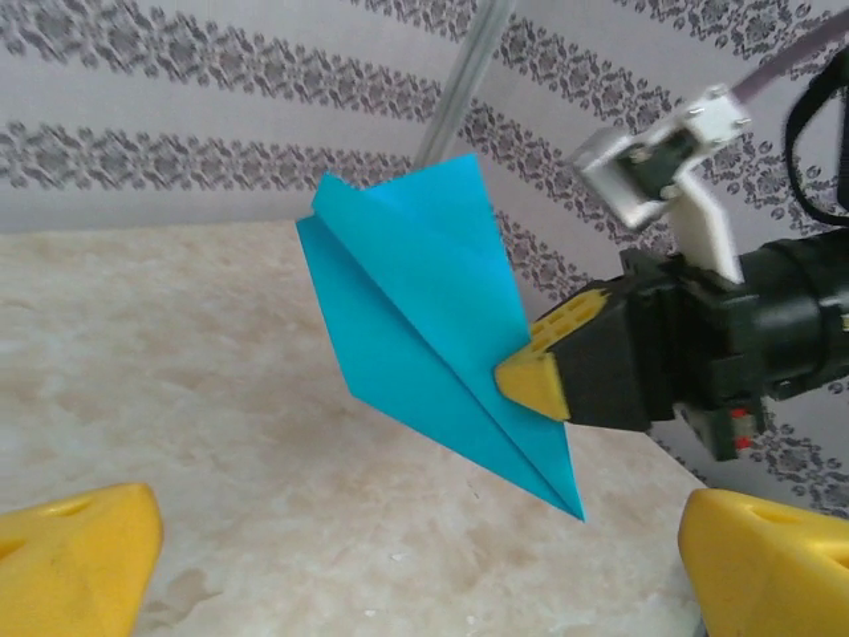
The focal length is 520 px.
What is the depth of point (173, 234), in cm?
64.3
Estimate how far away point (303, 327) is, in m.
0.60
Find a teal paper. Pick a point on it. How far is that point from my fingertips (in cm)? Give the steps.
Where the fingertips would meet: at (420, 513), depth ≈ 9.4 cm
Teal paper: at (407, 262), depth ≈ 23.9 cm
Ahead = object depth − fingertip depth = 23.9 − 9.4 = 14.5 cm
Right of the fingertips ≈ -0.4 cm
Down from the fingertips ≈ -6.2 cm
Straight-line distance = √(ahead² + right² + down²) = √(14.5² + (-0.4)² + (-6.2)²) = 15.8 cm
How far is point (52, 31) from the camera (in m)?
0.48
